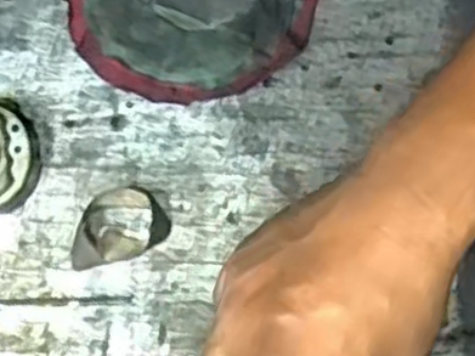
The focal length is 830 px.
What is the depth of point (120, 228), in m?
0.524
